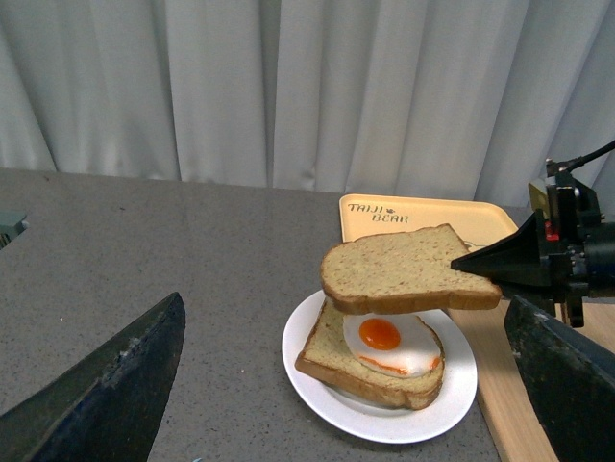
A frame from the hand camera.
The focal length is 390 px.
Operator check: the slice near 394,273 left or right of TCP?

right

Report the depth value at the slice near 394,273. Round it.

33 centimetres

